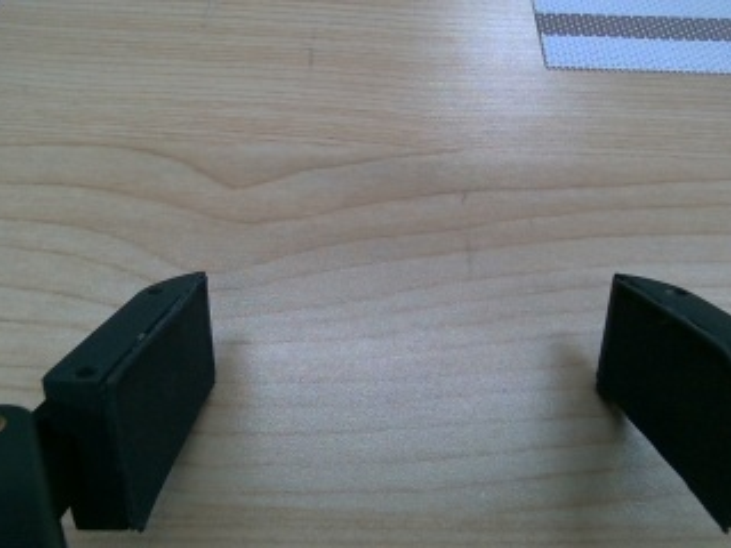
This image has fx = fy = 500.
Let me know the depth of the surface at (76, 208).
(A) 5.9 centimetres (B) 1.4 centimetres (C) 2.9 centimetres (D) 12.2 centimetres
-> D
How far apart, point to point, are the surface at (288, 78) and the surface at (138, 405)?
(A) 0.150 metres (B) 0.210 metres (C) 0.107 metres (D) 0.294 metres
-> C
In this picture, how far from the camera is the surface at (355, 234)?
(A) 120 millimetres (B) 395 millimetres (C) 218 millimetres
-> A
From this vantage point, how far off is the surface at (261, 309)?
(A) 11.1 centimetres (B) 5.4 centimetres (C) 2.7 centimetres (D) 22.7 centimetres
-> A
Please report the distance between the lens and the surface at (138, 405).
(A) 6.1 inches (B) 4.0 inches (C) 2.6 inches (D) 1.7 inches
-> C
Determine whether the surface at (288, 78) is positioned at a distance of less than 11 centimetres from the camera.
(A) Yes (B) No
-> B
